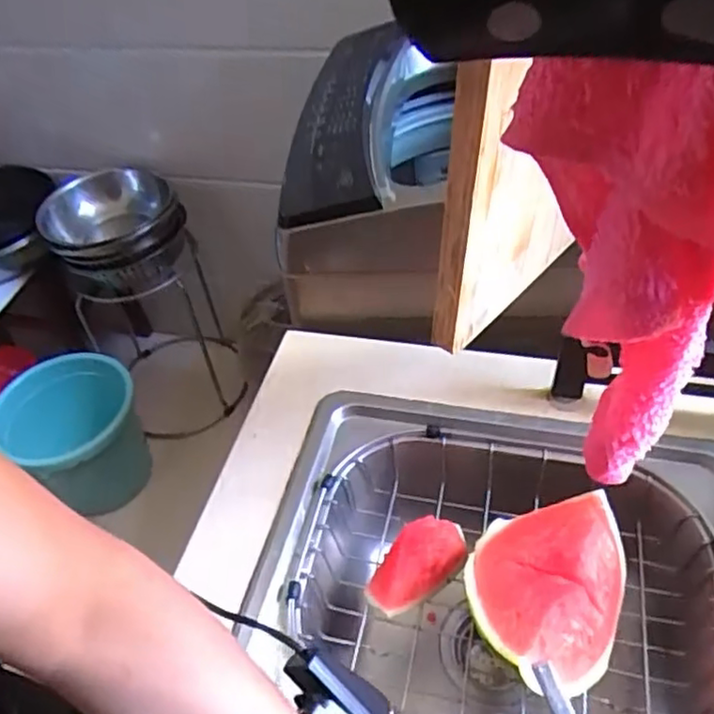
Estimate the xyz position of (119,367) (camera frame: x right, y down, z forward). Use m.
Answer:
(-0.604, 0.028, 1.657)

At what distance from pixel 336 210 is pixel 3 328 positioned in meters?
1.425

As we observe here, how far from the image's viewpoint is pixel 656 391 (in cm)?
20.0

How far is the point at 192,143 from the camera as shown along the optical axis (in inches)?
59.28

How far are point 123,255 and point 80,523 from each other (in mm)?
1180

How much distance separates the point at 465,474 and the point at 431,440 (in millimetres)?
51

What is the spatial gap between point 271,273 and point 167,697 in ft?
4.746

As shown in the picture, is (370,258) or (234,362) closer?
(370,258)

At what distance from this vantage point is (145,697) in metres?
0.347

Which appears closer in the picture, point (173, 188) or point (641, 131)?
point (641, 131)

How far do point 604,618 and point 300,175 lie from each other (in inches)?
22.56

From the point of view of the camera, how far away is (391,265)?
73.0cm

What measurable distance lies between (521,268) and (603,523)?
0.867 ft

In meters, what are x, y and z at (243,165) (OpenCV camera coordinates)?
(-0.268, -0.453, 1.540)

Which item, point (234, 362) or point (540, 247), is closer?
point (540, 247)

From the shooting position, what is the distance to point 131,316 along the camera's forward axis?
6.872 feet

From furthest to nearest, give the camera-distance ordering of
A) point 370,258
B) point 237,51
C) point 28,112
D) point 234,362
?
point 234,362, point 28,112, point 237,51, point 370,258

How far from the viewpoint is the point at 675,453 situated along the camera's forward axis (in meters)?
0.630

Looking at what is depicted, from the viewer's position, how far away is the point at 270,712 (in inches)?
14.95

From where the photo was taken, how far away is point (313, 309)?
0.786 meters

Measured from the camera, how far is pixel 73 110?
4.823 feet

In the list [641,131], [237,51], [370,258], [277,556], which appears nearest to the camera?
[641,131]

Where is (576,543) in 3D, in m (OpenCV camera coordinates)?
(0.182, 0.155, 0.541)
